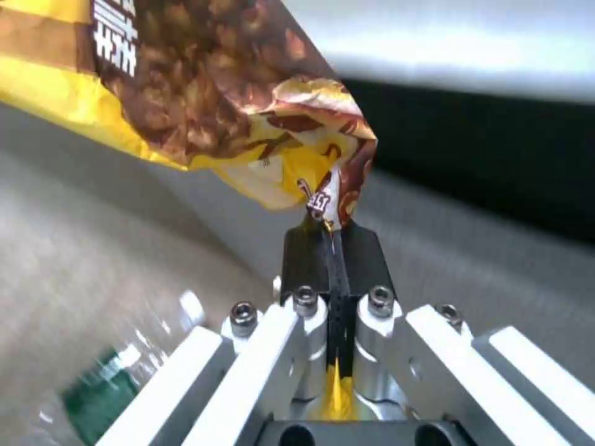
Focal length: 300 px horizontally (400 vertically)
1. What's the depth to the green label at column 101, row 390?
Approximately 34.2 centimeters.
2. Compute the depth of the surface at column 70, row 230 in camera coordinates.
Around 48.0 centimeters.
3. Compare the depth of the surface at column 105, row 278 and the surface at column 119, row 382. Which is farther?
The surface at column 105, row 278, I'd say.
4. Find the distance between the surface at column 123, row 292 and the camera.
Close to 42.4 centimeters.
5. What's the z-distance of the surface at column 36, row 365 from the camera?
It's 37.0 centimeters away.
6. is the surface at column 199, row 277 further away than 110 centimeters from cam
No.
7. Depth estimate for the surface at column 121, row 339, please.
38.7 centimeters from the camera.
8. Using depth, how far is the green label at column 101, row 390 from the surface at column 105, row 278?
About 13.6 centimeters, straight-line.
